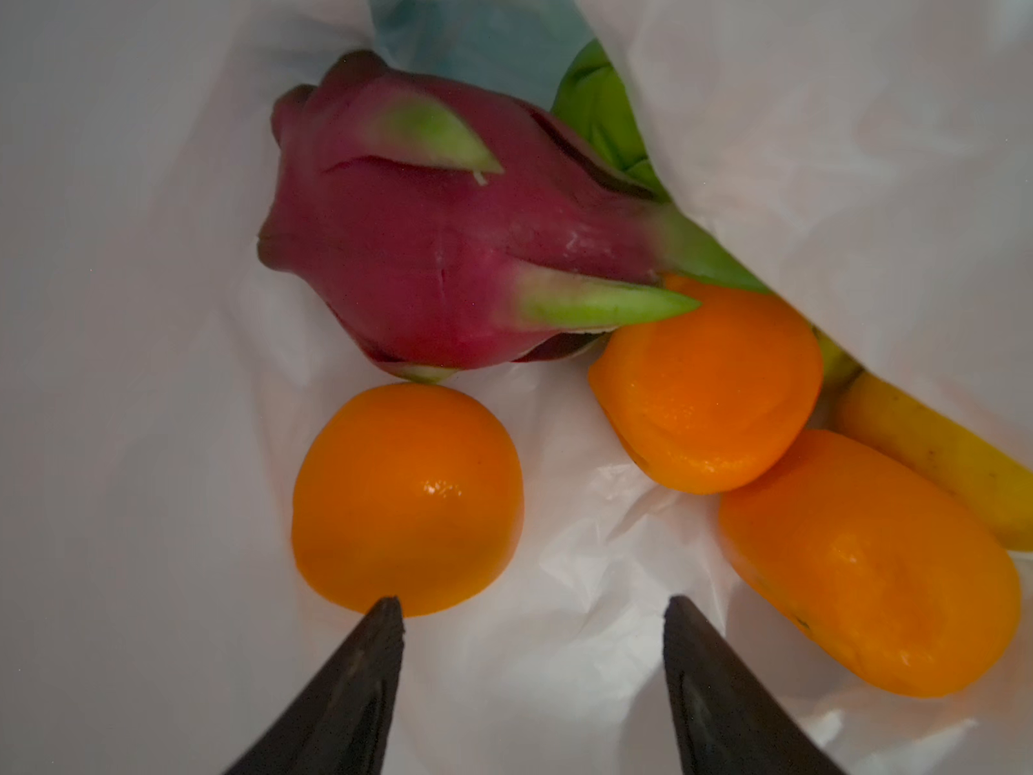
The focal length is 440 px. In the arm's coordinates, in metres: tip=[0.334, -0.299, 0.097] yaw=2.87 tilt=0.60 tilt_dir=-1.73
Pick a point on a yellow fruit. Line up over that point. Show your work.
Yellow fruit: pixel (953, 483)
Where the gripper would land: (546, 539)
Gap right in the image ≈ 0.117 m
Gap up in the image ≈ 0.025 m
Image right, in the arm's axes = (cos(yaw), sin(yaw)) = (cos(2.87), sin(2.87)) = (-0.963, 0.268)
Image up, in the arm's axes = (-sin(yaw), cos(yaw)) = (-0.268, -0.963)
Move = gap right · image right + gap up · image up = 0.117 · (-0.963, 0.268) + 0.025 · (-0.268, -0.963) = (-0.119, 0.007) m
Target = tip + move = (0.334, -0.299) + (-0.119, 0.007) = (0.215, -0.292) m
Length of the move = √((-0.119)² + 0.007²) = 0.119 m
Lined up to begin with (within 0.02 m)? 0.119 ≥ 0.02, so no
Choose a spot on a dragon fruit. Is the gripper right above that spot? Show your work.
Dragon fruit: pixel (443, 228)
Where the gripper would land: (546, 539)
Gap right in the image ≈ -0.022 m
Gap up in the image ≈ 0.086 m
Image right, in the arm's axes = (cos(yaw), sin(yaw)) = (cos(2.87), sin(2.87)) = (-0.963, 0.268)
Image up, in the arm's axes = (-sin(yaw), cos(yaw)) = (-0.268, -0.963)
Move = gap right · image right + gap up · image up = -0.022 · (-0.963, 0.268) + 0.086 · (-0.268, -0.963) = (-0.002, -0.089) m
Target = tip + move = (0.334, -0.299) + (-0.002, -0.089) = (0.332, -0.388) m
Length of the move = √((-0.002)² + (-0.089)²) = 0.089 m
Lined up (within 0.02 m)? 0.089 ≥ 0.02, so no
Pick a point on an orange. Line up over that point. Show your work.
Orange: pixel (406, 496)
Where the gripper would land: (546, 539)
Gap right in the image ≈ -0.038 m
Gap up in the image ≈ 0.023 m
Image right, in the arm's axes = (cos(yaw), sin(yaw)) = (cos(2.87), sin(2.87)) = (-0.963, 0.268)
Image up, in the arm's axes = (-sin(yaw), cos(yaw)) = (-0.268, -0.963)
Move = gap right · image right + gap up · image up = -0.038 · (-0.963, 0.268) + 0.023 · (-0.268, -0.963) = (0.030, -0.032) m
Target = tip + move = (0.334, -0.299) + (0.030, -0.032) = (0.364, -0.331) m
Length of the move = √(0.030² + (-0.032)²) = 0.044 m
Lined up to begin with (within 0.02 m)? 0.044 ≥ 0.02, so no
